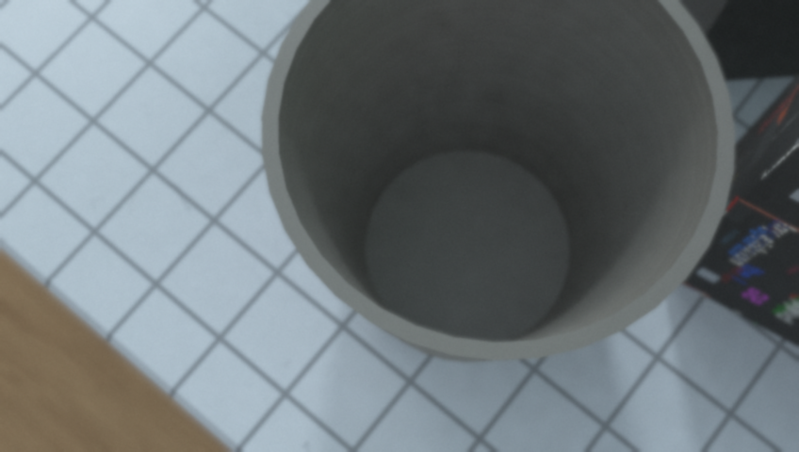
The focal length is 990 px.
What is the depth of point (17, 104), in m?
0.268
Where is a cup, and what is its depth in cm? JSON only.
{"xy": [498, 165], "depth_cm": 25.9}
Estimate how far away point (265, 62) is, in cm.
27.2
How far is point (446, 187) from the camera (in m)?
0.257
